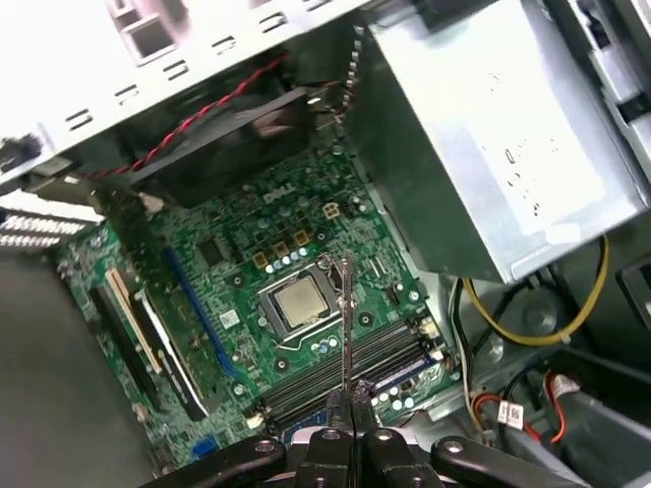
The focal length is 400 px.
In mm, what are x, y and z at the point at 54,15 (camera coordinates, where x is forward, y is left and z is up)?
(329, 223, 193)

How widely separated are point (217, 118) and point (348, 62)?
9.3 centimetres

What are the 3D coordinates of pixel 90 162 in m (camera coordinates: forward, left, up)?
(0.184, 0.108, 0.040)

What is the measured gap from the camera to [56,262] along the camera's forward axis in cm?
31.5

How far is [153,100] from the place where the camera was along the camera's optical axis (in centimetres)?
16.4

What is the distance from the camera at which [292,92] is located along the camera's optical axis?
180 millimetres

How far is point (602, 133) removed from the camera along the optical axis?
0.607 ft

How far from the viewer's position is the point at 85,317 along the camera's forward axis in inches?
12.39

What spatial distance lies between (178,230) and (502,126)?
0.243 meters

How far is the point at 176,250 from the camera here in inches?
12.56

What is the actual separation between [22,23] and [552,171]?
410mm

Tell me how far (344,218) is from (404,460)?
9.27 inches

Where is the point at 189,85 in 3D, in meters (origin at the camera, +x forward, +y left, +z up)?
(0.164, 0.055, 0.067)

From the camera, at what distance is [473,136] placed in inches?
7.25

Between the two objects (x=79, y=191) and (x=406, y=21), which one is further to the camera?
(x=79, y=191)

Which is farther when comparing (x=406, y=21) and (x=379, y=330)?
(x=379, y=330)

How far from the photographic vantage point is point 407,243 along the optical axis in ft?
1.070

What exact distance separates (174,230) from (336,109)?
15.7 centimetres

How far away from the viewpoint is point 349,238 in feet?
1.060

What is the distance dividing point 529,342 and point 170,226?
0.278 metres

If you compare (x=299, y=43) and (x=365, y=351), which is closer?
(x=299, y=43)

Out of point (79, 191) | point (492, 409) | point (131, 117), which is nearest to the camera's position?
point (131, 117)

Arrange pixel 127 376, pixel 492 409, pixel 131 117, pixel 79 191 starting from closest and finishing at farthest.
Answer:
pixel 131 117 → pixel 79 191 → pixel 492 409 → pixel 127 376
